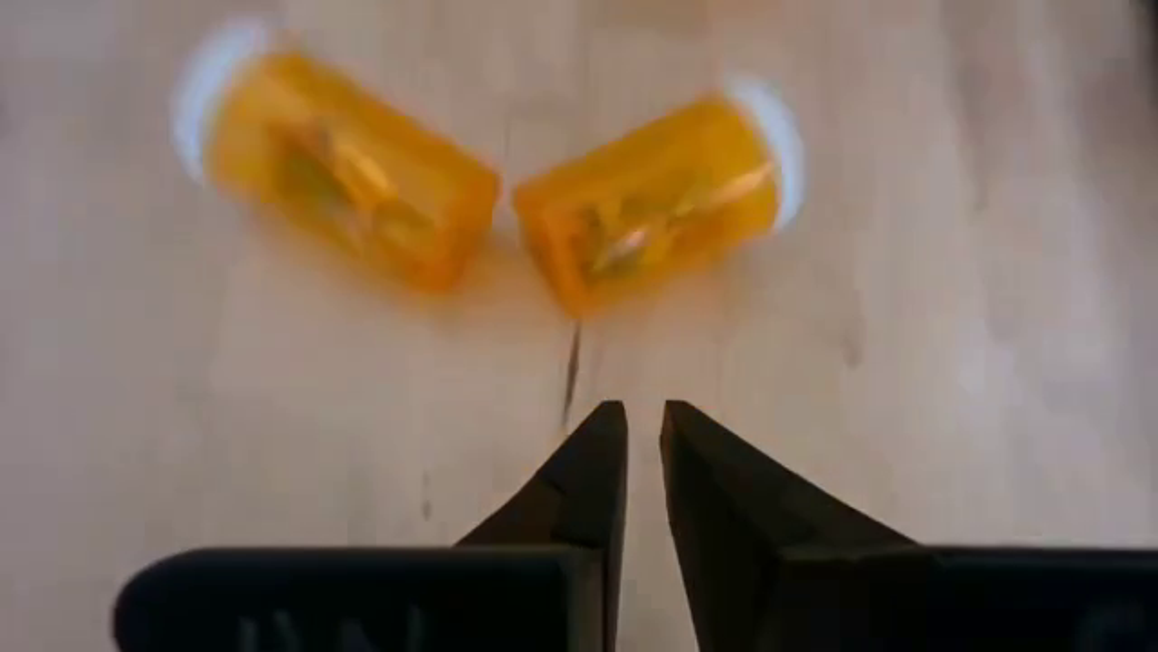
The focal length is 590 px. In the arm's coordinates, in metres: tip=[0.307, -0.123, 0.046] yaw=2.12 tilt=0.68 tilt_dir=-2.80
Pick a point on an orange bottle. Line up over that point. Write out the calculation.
Orange bottle: at (286, 134)
Where the gripper would land: (589, 463)
Error right in the picture ≈ -0.079 m
Error up in the picture ≈ 0.073 m
Picture right, in the arm's axes = (cos(yaw), sin(yaw)) = (cos(2.12), sin(2.12)) = (-0.522, 0.853)
Picture up, in the arm's axes = (-sin(yaw), cos(yaw)) = (-0.853, -0.522)
Move = error right · picture right + error up · picture up = -0.079 · (-0.522, 0.853) + 0.073 · (-0.853, -0.522) = (-0.021, -0.105) m
New position = tip + move = (0.307, -0.123) + (-0.021, -0.105) = (0.286, -0.228) m
Distance to move = √((-0.021)² + (-0.105)²) = 0.107 m
Lined up before the move (within 0.02 m)? 0.107 ≥ 0.02, so no
